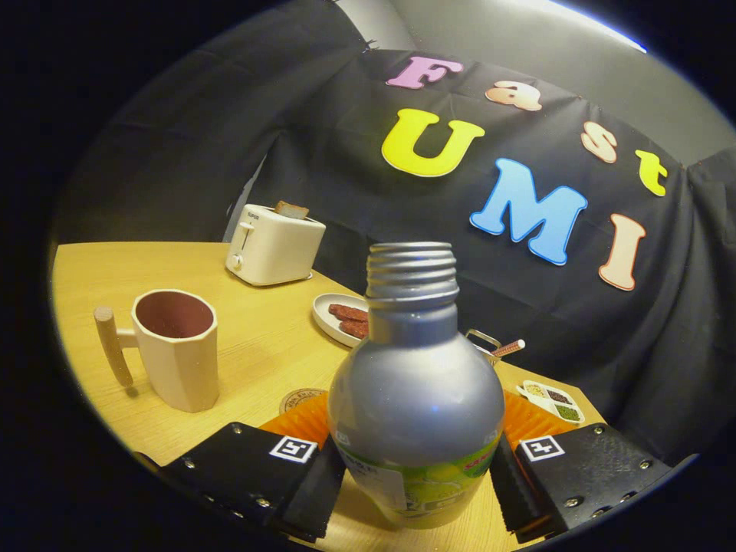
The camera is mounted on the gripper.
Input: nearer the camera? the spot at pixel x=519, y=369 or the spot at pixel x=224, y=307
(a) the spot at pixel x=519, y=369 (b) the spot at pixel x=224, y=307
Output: b
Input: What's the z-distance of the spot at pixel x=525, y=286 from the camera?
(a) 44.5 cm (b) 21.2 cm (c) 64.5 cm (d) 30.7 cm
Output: c
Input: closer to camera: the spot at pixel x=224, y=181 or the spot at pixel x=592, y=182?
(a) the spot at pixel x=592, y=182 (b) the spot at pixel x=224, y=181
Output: a
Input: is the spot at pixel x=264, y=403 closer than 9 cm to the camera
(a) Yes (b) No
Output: b
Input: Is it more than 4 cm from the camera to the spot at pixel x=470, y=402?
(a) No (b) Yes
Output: b
